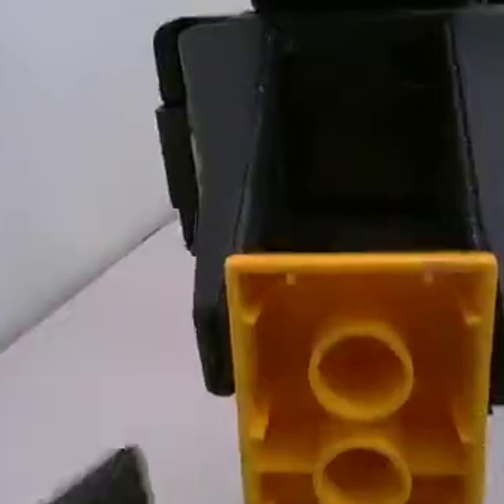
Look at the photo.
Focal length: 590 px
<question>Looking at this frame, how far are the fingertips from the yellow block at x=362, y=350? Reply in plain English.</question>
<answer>The yellow block at x=362, y=350 is 29 millimeters away.</answer>
